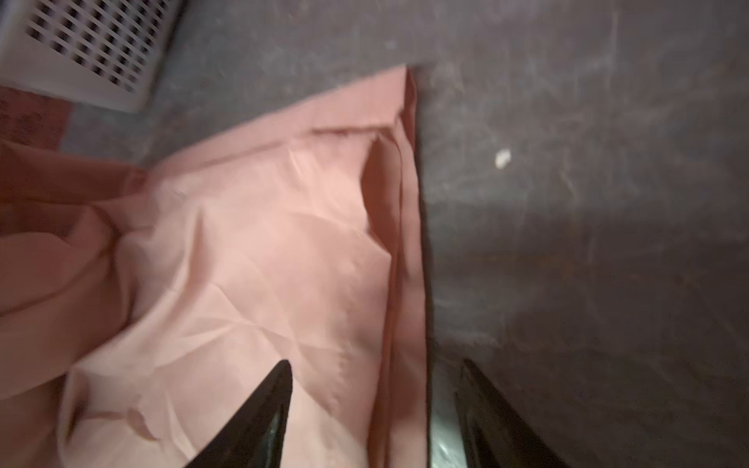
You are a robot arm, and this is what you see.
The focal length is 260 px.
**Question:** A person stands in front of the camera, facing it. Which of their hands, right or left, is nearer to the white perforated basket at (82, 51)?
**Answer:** right

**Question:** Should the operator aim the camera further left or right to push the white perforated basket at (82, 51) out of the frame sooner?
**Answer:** right

